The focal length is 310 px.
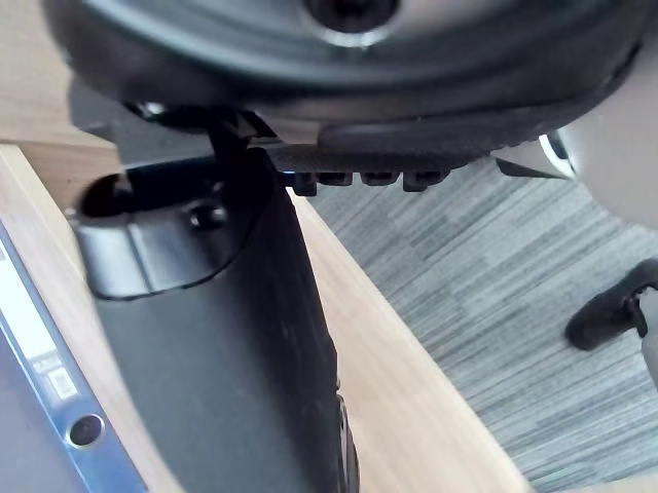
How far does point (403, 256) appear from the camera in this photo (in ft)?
2.062

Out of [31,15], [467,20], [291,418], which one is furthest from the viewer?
[31,15]

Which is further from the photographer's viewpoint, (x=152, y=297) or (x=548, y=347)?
(x=548, y=347)

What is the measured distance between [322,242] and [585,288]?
478mm

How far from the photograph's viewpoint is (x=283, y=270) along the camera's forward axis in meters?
0.061

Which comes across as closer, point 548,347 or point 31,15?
point 31,15

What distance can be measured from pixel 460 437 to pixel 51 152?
2.430ft

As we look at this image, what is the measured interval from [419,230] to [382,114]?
57.8 centimetres

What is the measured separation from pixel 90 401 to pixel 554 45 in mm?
374

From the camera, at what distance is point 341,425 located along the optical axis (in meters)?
0.081

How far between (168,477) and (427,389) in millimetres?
469

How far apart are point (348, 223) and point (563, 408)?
53.0 centimetres

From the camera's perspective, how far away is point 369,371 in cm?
62.4

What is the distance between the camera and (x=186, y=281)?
0.155 feet

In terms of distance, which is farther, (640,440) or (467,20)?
(640,440)

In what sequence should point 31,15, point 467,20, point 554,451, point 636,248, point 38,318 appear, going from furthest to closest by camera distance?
point 554,451
point 636,248
point 38,318
point 31,15
point 467,20

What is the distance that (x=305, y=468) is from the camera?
0.206 feet

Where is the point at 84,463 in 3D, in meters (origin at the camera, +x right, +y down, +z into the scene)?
(-0.206, 0.175, 0.252)

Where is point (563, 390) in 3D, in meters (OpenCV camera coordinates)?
(0.415, 0.253, 0.563)

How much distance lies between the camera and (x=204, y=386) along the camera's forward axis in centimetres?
5.3

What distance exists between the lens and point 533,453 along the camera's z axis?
23.58 inches

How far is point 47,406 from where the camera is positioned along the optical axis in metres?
0.258

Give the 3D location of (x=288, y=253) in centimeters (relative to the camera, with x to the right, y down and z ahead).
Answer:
(-0.9, 0.0, 6.3)
